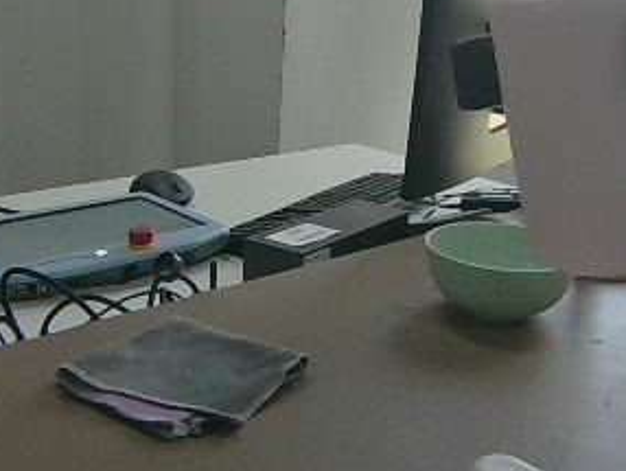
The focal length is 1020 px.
So how far away from us is the spot at pixel 248,3 in this picture? Report lengths in meters. Answer: 2.53 m
Next: the spot at pixel 318,95 or the spot at pixel 31,456, which is closer to the camera? Answer: the spot at pixel 31,456
Estimate how far from the lens the spot at pixel 167,3 is. Report lengths in meters. Answer: 2.69 m
Identify the one closer to the camera: the spot at pixel 156,40 or the spot at pixel 578,358. Answer: the spot at pixel 578,358
If you stretched a string from the spot at pixel 169,178 straight to the spot at pixel 248,3, how long would it be? Report lengths in meters. Answer: 1.11 m
